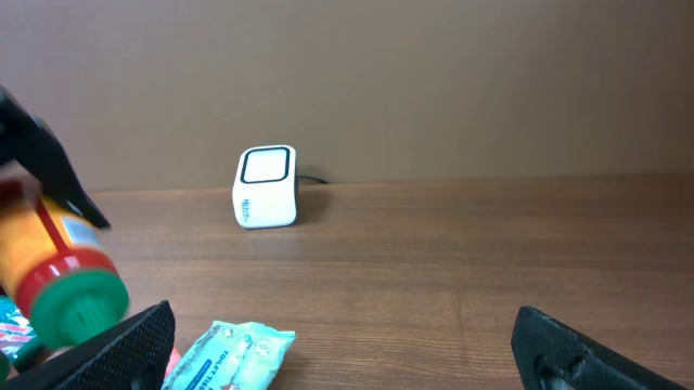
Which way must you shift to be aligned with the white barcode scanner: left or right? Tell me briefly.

Left.

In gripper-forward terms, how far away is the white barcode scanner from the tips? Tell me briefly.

395 mm from the fingertips.

